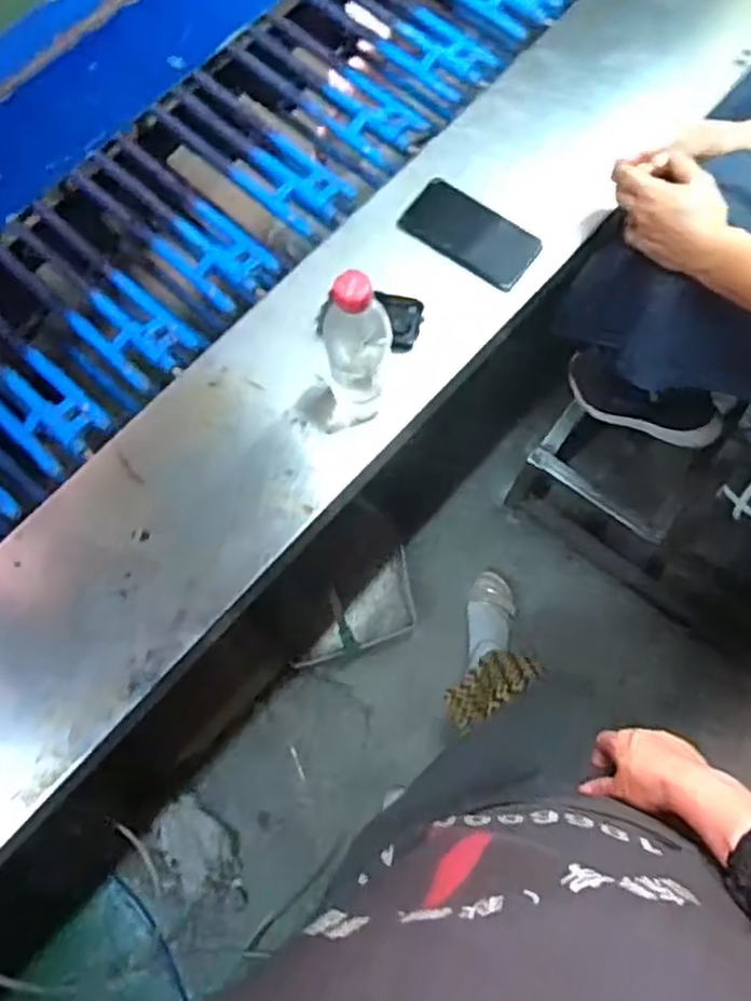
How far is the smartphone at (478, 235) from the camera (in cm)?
87.4
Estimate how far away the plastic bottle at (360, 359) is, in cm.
71.2
